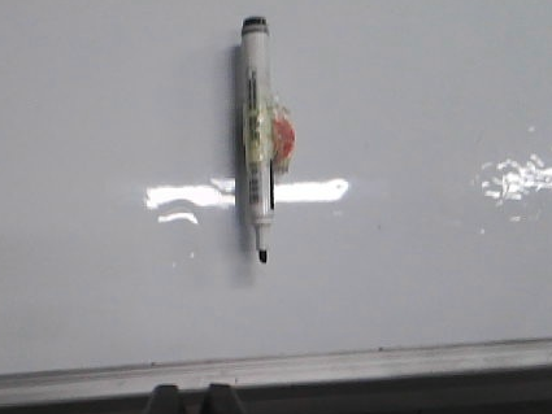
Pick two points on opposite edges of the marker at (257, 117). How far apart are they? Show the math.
Real span ≈ 13.4 cm
Opposite edges: (255, 17), (261, 261)
Apparent span = √((261 − 255)² + (261 − 17)²) = 244 px
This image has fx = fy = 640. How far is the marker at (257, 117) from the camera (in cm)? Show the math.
Depth = focal length × real span ÷ apparent span = 640 × 13.4 ÷ 244 = 35.1 cm
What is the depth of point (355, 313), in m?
0.385
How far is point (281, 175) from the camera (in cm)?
37.7
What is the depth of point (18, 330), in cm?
36.1
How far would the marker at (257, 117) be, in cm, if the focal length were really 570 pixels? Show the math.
Depth = focal length × real span ÷ apparent span = 570 × 13.4 ÷ 244 = 31.3 cm
